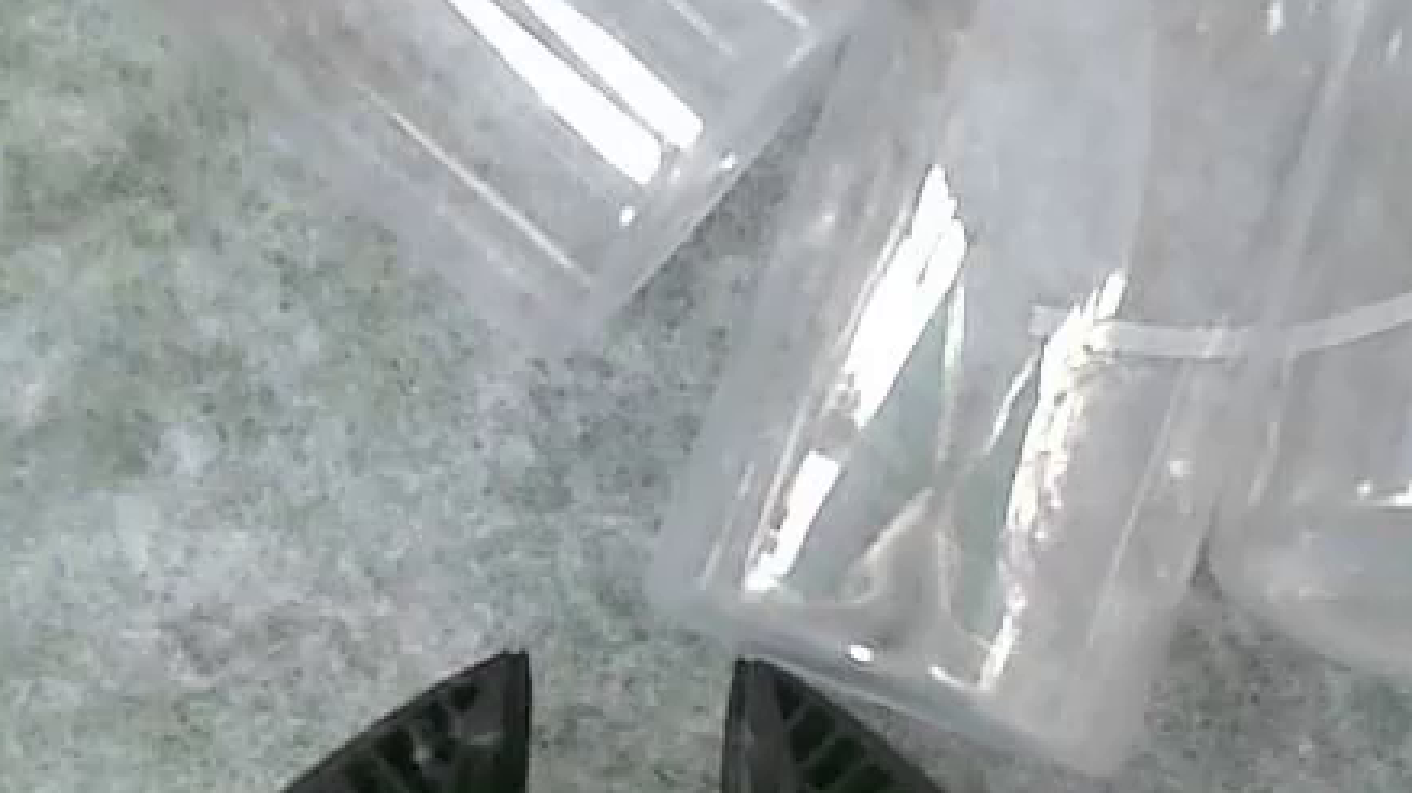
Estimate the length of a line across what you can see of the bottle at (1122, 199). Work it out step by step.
Real size ≈ 5.0 cm
Edges: (828, 103), (1288, 253)
Size in pixels = sqrt((1288 - 828)^2 + (253 - 103)^2) = 484 px
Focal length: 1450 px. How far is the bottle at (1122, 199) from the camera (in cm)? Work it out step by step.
Depth = focal length * real size / size in pixels = 1450 * 5.0 / 484 = 15.0 cm
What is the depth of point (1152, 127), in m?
0.150
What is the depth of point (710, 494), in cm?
14.3
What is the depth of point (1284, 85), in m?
0.152
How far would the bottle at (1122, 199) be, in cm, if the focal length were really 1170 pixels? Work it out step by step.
Depth = focal length * real size / size in pixels = 1170 * 5.0 / 484 = 12.1 cm
